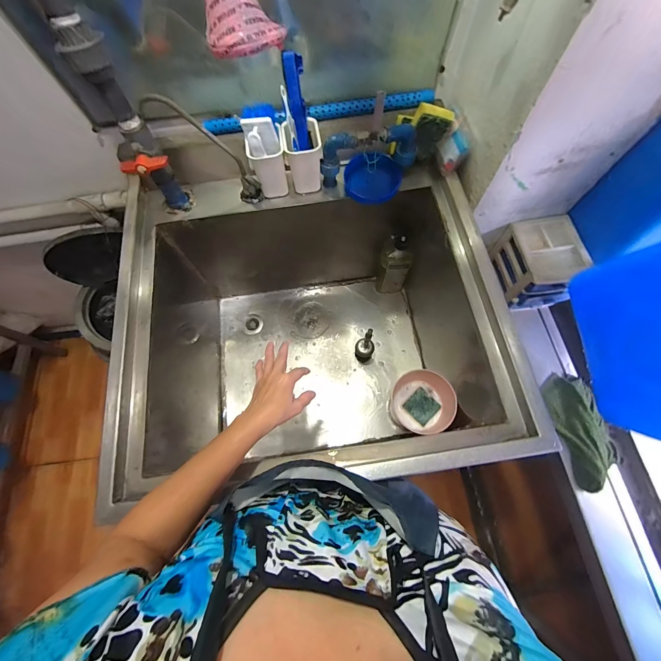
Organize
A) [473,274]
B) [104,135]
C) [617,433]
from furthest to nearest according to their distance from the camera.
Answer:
1. [617,433]
2. [104,135]
3. [473,274]

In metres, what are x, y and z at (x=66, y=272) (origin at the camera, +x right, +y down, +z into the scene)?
(-0.752, -0.166, 0.890)

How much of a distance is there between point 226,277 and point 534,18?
935mm

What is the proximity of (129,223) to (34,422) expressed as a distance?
4.782 feet

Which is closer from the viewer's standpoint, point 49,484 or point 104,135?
point 104,135

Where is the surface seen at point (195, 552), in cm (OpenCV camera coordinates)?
(-10.7, 17.6, 24.7)

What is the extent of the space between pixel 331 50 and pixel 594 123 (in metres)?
0.485

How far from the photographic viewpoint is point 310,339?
3.342 ft

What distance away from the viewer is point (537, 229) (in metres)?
0.747

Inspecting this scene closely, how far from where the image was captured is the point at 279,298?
41.82 inches

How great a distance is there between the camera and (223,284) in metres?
1.081

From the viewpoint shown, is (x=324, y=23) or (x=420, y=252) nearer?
(x=324, y=23)

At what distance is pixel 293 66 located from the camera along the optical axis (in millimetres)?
535

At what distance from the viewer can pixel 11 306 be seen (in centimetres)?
135.6

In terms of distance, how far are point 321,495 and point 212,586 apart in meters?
0.130

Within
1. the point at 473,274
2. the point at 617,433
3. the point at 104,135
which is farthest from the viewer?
the point at 617,433

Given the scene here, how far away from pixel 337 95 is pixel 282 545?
0.795m

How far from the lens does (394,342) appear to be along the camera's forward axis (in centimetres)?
100.6

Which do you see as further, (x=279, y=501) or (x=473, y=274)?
(x=473, y=274)

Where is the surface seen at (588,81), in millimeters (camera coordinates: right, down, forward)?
(373, -359, 451)

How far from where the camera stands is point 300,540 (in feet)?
0.816

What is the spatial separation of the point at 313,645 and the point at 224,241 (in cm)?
100.2

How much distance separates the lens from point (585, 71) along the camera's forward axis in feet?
1.433
